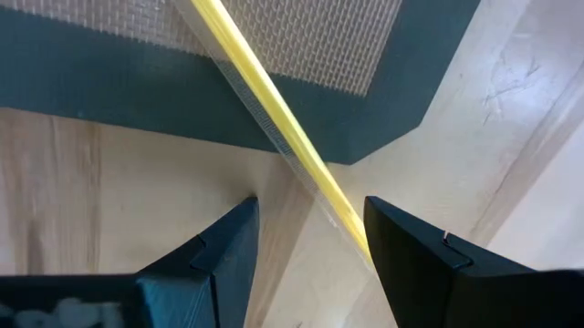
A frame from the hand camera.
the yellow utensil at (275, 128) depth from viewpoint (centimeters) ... 9.5
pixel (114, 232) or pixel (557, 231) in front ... pixel (114, 232)
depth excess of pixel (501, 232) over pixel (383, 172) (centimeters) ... 3.3
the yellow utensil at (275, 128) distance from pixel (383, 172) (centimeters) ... 4.7
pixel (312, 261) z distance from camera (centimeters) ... 12.7
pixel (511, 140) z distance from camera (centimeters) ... 11.9
